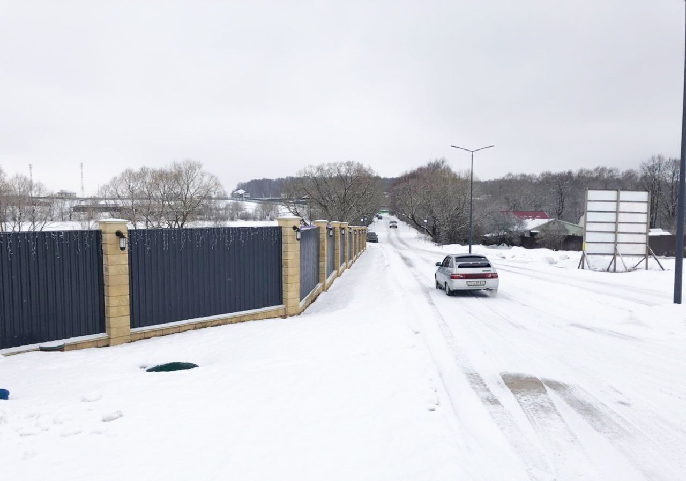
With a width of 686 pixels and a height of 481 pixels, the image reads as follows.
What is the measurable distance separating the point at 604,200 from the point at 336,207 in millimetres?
37481

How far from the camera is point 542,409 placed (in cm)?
543

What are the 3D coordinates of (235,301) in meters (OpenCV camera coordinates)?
(-2.74, 1.55, 10.60)

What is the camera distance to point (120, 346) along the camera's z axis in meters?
8.34

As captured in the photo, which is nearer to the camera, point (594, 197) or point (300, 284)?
point (300, 284)

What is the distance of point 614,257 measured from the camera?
2377 cm

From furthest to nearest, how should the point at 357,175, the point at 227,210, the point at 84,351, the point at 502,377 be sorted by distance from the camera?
the point at 227,210 → the point at 357,175 → the point at 84,351 → the point at 502,377

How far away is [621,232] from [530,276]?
7478 millimetres

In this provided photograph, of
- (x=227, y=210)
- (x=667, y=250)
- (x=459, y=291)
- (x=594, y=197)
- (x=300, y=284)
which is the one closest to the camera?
(x=300, y=284)

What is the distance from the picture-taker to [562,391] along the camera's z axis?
602 cm

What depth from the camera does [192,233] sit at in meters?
9.82

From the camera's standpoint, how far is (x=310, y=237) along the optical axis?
15.0 meters

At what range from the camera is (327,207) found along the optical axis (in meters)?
57.4

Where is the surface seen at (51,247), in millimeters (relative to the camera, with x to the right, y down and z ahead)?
(-5373, 133, 7684)

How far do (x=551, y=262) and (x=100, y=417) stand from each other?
3153cm

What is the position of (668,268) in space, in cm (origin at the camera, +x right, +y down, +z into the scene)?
(1834, 159, 2355)

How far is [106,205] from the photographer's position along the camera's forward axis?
58.2 m

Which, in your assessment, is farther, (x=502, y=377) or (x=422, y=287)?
(x=422, y=287)

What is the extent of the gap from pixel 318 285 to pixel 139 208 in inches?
1904

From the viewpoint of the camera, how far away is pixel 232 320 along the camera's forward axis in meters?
10.5

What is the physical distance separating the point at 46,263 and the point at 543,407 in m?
8.51

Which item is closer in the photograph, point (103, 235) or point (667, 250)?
point (103, 235)

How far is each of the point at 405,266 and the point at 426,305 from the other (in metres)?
14.2
